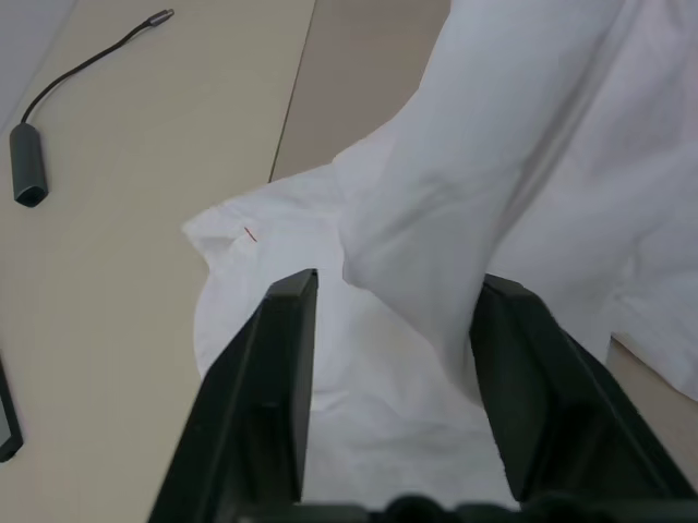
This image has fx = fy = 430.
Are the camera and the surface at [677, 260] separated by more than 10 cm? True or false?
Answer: True
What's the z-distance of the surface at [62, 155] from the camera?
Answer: About 40.2 cm
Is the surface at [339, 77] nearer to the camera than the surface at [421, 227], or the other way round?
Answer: The surface at [421, 227]
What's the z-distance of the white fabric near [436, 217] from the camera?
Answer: About 8.2 cm
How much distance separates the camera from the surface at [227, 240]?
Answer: About 24.7 cm
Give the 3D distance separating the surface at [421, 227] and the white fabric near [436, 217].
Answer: About 0.3 cm
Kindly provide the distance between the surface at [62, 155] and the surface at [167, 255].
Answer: About 21.8 cm
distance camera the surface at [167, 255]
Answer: About 27.8 cm
